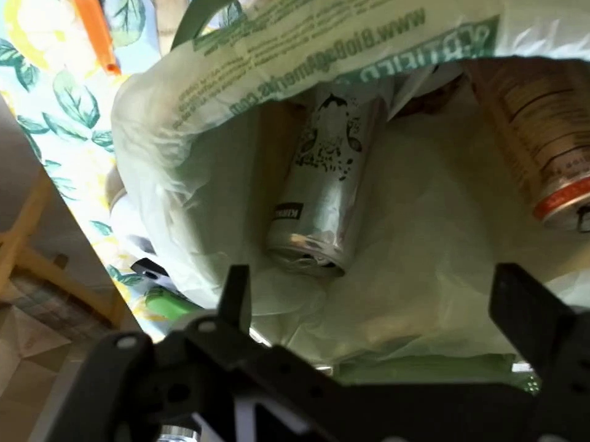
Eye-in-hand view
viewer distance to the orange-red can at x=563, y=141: 0.236 m.
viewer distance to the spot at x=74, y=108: 0.422 m.
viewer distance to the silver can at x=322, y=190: 0.276 m.
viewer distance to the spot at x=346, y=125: 0.288 m.
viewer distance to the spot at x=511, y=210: 0.309 m.
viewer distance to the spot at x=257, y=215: 0.284 m.
